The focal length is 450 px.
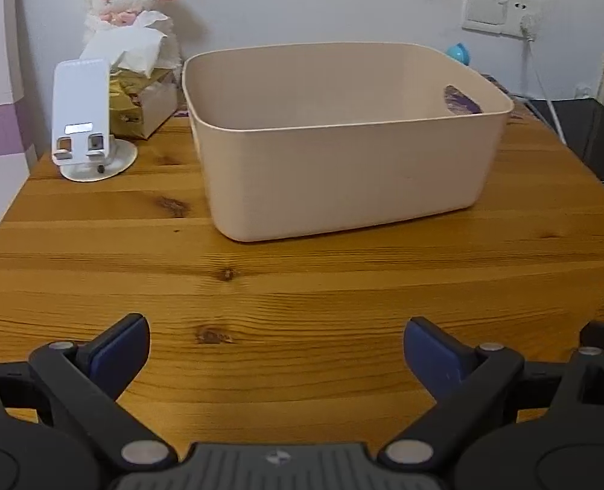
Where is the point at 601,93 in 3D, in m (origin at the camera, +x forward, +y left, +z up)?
(0.805, -0.678, 0.325)

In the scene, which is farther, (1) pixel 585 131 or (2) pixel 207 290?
(1) pixel 585 131

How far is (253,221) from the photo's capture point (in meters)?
0.359

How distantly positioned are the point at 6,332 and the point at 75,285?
7.3cm

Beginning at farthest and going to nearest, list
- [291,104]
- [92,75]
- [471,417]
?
[291,104] → [92,75] → [471,417]

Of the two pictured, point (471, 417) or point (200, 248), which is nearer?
point (471, 417)

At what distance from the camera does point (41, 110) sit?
2.301 ft

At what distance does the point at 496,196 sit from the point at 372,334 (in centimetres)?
24.3

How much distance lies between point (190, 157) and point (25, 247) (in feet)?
0.696

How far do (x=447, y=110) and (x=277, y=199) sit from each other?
0.262 metres

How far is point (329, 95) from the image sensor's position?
0.504 metres

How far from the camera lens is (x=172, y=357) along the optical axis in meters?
0.298

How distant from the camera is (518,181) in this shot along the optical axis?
1.595 ft

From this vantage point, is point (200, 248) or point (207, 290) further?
point (200, 248)

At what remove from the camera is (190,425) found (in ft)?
0.856

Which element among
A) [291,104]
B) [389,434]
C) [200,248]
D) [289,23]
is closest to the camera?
[389,434]

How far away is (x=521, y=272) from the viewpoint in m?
0.375

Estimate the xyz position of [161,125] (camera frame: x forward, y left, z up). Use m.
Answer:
(0.549, 0.182, 0.154)

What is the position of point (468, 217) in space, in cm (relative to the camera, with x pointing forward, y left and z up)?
(43.2, -16.8, 2.6)

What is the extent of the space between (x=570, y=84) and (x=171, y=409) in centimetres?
95.7

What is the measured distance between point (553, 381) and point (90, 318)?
317 mm

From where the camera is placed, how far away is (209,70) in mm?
441

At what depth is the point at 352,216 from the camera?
1.247ft
